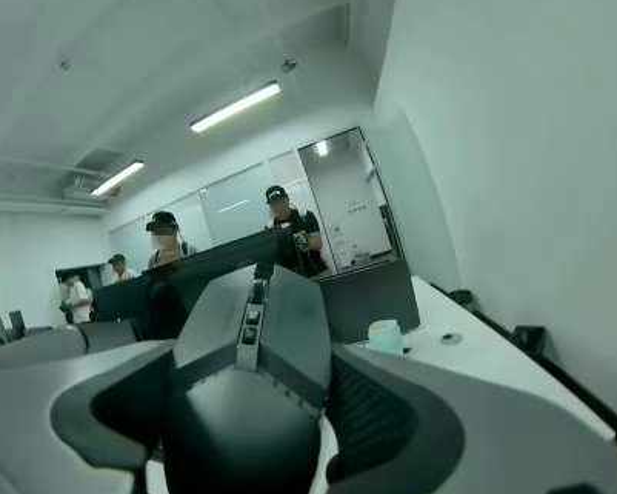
farther of the mouse and the surface at (133, 74) - The surface at (133, 74)
spatial distance the surface at (140, 50) to the surface at (60, 151) - 2.17 metres
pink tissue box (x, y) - No pink tissue box visible
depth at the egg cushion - No egg cushion in view
